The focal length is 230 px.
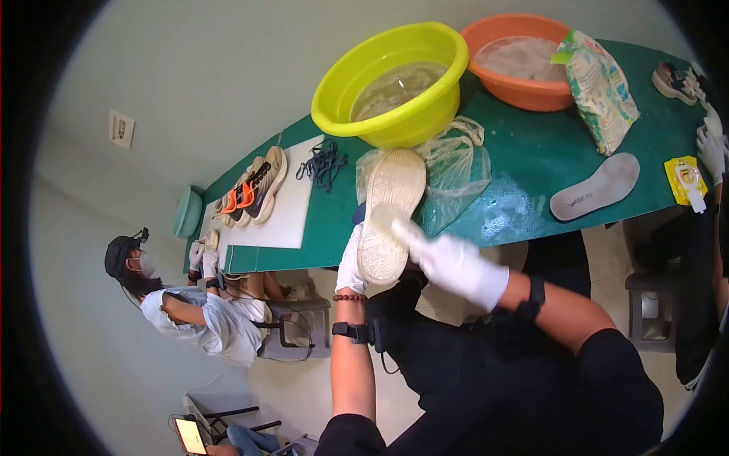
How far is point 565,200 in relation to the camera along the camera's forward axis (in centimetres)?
32.8

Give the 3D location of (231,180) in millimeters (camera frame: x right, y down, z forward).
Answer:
(-805, -242, 1031)

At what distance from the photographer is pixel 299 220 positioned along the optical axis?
632mm

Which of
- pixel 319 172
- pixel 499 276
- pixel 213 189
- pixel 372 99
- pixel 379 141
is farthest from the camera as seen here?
pixel 213 189

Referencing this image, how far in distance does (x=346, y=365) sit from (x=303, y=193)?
0.487 metres

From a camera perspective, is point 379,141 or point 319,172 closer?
point 379,141

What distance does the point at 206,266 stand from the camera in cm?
78.0

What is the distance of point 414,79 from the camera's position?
1.741ft

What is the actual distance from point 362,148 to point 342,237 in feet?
0.802

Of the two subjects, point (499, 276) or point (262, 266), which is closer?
point (499, 276)

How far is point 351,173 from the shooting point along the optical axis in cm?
59.8

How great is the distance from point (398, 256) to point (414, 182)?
5.85 inches

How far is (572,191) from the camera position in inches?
12.76

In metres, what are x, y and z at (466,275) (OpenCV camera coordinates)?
(0.117, 0.069, 0.307)

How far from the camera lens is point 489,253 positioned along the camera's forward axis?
1.002m

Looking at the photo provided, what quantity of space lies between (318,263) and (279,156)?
1.331 feet

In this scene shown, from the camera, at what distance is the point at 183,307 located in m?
0.636

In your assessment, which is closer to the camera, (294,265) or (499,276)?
(499,276)

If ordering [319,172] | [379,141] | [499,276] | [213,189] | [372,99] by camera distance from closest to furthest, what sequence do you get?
[499,276]
[379,141]
[372,99]
[319,172]
[213,189]

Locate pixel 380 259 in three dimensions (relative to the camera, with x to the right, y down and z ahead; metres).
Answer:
(-0.005, 0.058, 0.391)

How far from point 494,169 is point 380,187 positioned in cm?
23.3

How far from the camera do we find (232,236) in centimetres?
80.7

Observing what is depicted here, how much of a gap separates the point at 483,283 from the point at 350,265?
238mm
